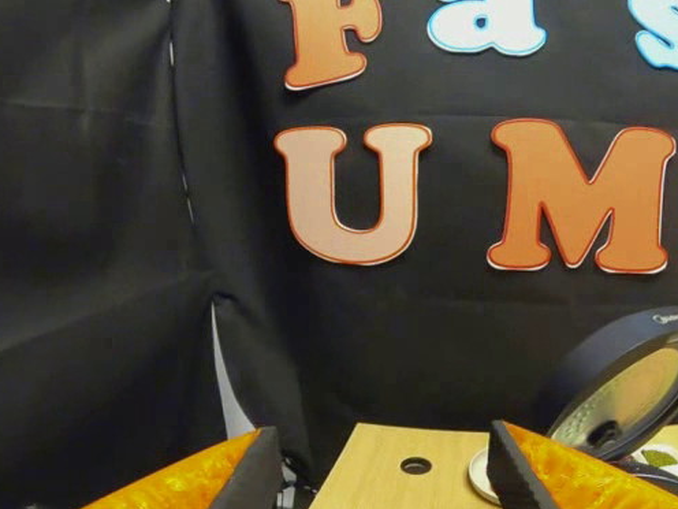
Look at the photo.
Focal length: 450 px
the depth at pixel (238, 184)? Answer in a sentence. I'd say 0.993m.
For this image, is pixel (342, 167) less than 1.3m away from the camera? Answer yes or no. Yes
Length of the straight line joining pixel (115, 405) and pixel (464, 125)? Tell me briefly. Close to 0.902m.
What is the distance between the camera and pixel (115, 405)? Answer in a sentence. It's about 0.701m away.
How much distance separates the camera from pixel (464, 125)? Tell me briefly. Somewhere near 0.788m.
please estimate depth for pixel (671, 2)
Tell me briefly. Around 0.583m.
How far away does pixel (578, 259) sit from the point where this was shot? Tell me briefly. 0.758m from the camera.
